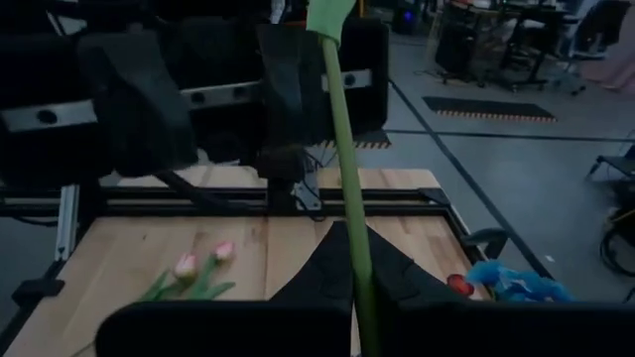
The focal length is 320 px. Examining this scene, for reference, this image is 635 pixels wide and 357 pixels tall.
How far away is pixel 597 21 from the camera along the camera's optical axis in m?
3.44

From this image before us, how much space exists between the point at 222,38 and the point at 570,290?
202.1 centimetres

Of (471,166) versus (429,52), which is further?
(429,52)

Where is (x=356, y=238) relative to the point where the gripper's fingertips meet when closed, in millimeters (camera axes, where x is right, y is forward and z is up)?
(-1, -24, 3)

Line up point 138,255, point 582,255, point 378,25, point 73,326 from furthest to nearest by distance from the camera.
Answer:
1. point 582,255
2. point 138,255
3. point 73,326
4. point 378,25

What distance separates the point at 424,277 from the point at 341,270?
0.68 inches

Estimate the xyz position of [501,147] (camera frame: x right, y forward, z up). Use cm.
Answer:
(153.2, 270.9, 27.4)

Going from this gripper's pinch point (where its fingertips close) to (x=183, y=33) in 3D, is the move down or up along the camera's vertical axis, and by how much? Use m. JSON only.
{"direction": "up", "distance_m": 0.082}

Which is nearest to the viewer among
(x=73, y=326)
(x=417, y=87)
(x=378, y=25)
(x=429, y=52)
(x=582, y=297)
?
(x=378, y=25)

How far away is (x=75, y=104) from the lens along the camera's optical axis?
0.398 feet

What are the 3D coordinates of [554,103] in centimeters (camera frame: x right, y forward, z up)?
(265.1, 361.7, 86.3)

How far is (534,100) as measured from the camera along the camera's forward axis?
362.8 centimetres

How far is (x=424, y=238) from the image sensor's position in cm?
65.0

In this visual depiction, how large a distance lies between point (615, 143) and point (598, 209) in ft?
4.32

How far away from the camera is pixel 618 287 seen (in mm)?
1619

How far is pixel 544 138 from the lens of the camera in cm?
291.4

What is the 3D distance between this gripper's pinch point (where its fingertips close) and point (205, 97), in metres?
0.09

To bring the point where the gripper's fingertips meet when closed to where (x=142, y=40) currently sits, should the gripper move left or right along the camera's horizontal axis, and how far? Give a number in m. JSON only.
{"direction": "left", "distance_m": 0.080}

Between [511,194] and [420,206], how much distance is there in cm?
182.3

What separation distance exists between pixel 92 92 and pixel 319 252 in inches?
3.95

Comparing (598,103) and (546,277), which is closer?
(546,277)

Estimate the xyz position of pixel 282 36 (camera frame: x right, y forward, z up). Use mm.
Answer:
(-16, 134, 60)

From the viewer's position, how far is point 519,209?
2056mm

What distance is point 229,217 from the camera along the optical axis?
0.65 m

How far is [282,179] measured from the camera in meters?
0.64

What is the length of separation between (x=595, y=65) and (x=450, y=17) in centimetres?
187.3

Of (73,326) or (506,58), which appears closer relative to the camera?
(73,326)
